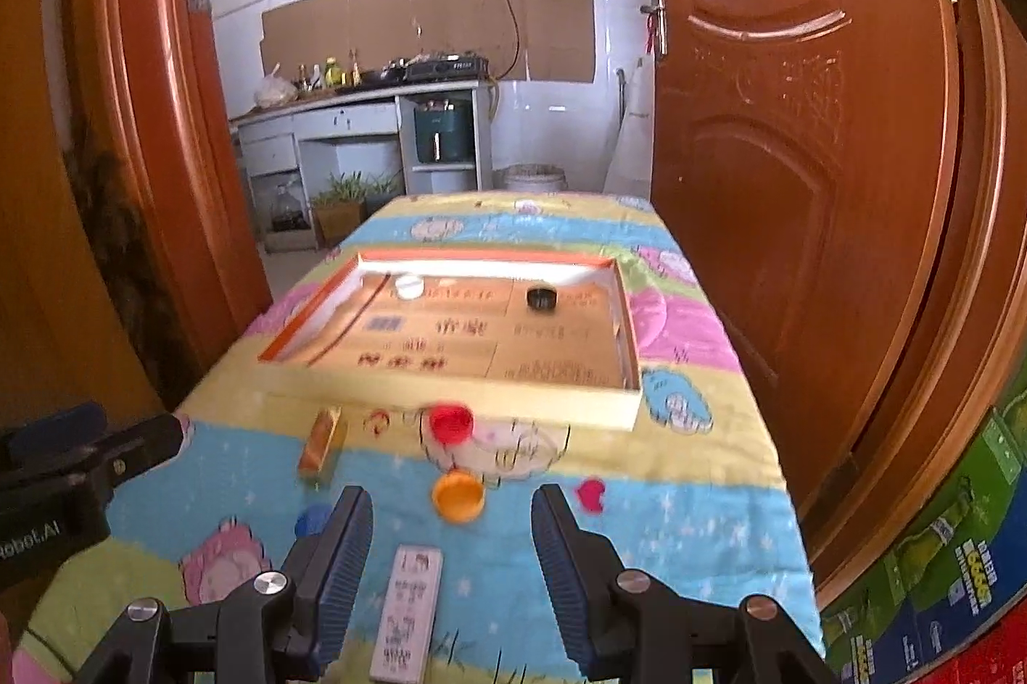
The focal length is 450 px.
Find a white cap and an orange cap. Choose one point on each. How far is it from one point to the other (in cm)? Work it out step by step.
White cap: pixel (410, 287), depth ≈ 46.6 cm
Orange cap: pixel (458, 495), depth ≈ 25.8 cm
Offset in the image plane ≈ 17.6 cm
Depth offset = 46.6 - 25.8 = 20.8 cm
Distance = sqrt(offset in the image plane^2 + depth offset^2) = sqrt(17.6^2 + 20.8^2) = 27.2 cm
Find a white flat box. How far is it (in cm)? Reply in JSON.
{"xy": [407, 613], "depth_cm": 19.9}
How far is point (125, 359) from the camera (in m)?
0.315
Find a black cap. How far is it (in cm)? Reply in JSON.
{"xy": [542, 298], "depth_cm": 42.3}
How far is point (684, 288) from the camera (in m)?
0.451
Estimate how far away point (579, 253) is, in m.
0.536
